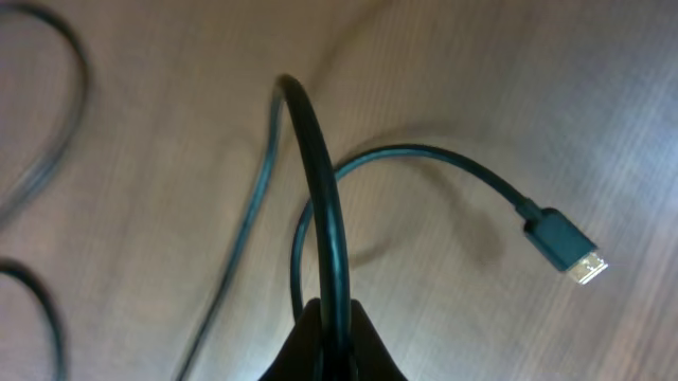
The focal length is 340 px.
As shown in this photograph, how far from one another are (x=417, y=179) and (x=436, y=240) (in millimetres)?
32

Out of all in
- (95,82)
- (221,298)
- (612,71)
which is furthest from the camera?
(95,82)

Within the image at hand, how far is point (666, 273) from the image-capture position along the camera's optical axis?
0.15 m

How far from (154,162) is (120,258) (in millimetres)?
66

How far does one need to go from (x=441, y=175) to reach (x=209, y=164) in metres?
0.13

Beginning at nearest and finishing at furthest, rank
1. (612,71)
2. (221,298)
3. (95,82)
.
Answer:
(612,71)
(221,298)
(95,82)

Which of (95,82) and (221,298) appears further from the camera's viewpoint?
(95,82)

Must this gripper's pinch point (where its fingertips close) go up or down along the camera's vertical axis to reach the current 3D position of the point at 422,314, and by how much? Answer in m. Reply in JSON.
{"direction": "down", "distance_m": 0.028}

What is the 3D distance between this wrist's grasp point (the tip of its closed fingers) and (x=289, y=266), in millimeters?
97

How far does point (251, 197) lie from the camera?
194 millimetres

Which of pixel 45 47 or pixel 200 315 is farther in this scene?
pixel 45 47

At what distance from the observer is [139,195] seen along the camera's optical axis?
0.699 ft

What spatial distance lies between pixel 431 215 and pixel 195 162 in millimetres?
138

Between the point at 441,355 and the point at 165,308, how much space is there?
0.527 feet

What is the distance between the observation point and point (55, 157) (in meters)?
0.23

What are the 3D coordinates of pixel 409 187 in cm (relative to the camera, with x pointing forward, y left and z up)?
(17.3, -3.7, 0.1)

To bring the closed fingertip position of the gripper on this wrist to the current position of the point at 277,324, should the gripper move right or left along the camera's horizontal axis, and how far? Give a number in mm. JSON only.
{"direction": "left", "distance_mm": 32}

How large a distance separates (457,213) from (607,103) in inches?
3.20

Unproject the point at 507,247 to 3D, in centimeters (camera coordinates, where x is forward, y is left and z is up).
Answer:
(16.1, -8.1, -2.7)

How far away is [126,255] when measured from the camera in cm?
21.5

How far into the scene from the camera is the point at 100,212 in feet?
0.72

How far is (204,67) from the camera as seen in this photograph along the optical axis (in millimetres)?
202

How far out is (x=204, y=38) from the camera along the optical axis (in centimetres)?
20.2

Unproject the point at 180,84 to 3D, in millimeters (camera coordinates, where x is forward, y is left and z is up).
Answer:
(206, 93, 64)

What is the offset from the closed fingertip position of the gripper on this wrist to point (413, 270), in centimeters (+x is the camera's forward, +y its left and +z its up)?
(7.7, -3.9, -0.6)

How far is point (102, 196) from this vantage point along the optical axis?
220 millimetres

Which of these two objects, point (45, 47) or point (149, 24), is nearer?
point (149, 24)
